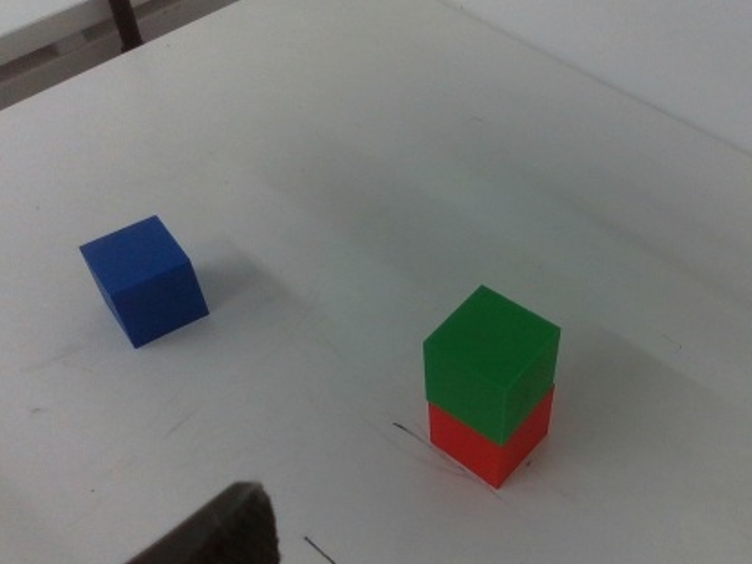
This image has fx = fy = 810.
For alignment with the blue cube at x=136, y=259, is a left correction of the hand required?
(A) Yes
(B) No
(A)

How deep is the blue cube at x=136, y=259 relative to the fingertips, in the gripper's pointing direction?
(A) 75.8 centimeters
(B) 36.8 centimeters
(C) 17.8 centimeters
(B)

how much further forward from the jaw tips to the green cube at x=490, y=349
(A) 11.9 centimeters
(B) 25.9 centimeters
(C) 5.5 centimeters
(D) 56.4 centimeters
(B)

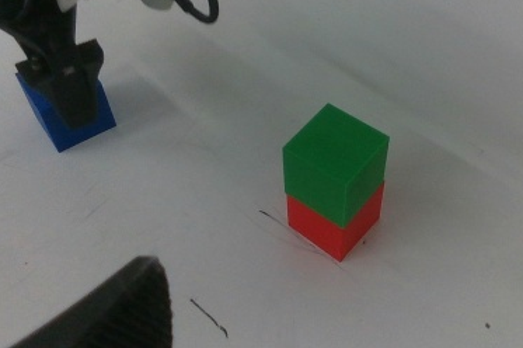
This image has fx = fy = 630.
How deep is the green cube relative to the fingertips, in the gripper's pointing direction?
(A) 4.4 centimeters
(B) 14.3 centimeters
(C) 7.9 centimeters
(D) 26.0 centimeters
(D)

